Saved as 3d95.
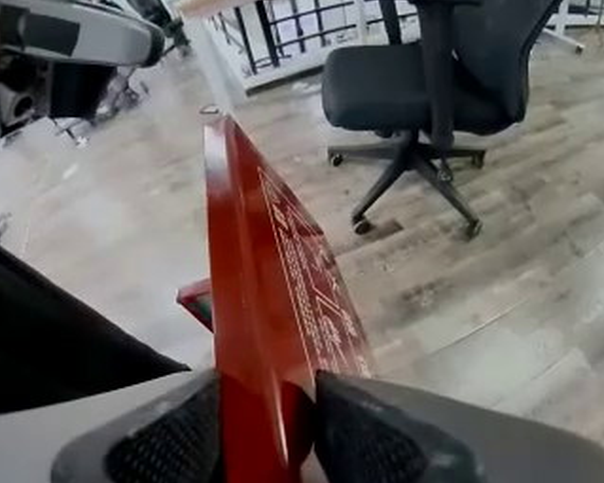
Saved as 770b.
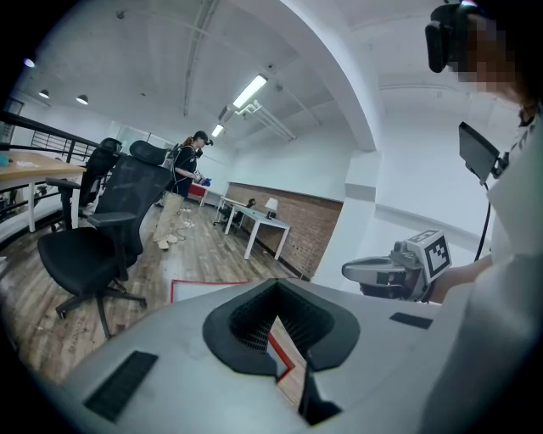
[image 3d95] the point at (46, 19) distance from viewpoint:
90mm
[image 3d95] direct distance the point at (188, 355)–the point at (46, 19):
905mm
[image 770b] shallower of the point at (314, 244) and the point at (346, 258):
The point at (346, 258)
